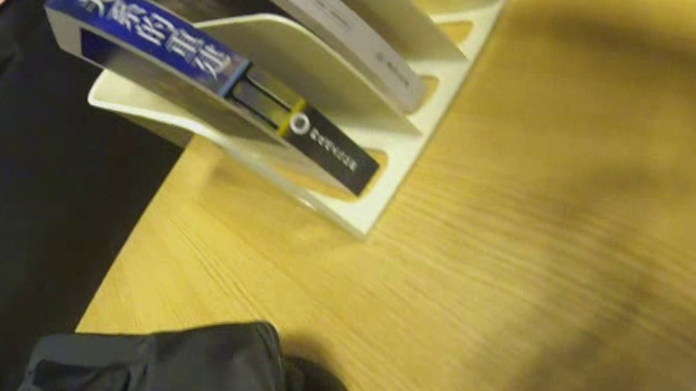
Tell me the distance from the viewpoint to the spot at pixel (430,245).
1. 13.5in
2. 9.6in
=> 2
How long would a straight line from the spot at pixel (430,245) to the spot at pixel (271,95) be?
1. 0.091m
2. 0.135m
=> 2
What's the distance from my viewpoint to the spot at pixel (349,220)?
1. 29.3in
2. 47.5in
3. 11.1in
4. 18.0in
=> 3
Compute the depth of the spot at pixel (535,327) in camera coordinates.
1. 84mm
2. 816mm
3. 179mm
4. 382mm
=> 3
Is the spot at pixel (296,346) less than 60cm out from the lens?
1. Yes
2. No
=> 1
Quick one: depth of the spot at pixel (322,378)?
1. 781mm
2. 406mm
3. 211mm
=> 3
